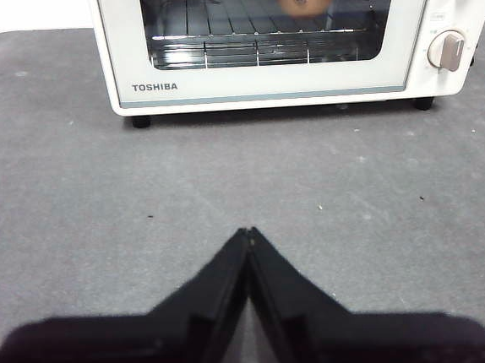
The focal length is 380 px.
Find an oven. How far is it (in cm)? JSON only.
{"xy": [275, 95], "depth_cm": 38.9}
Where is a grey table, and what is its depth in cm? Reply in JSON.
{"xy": [98, 204], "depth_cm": 31.0}
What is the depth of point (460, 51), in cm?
36.6
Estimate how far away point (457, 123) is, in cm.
41.5
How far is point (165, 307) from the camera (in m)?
0.082
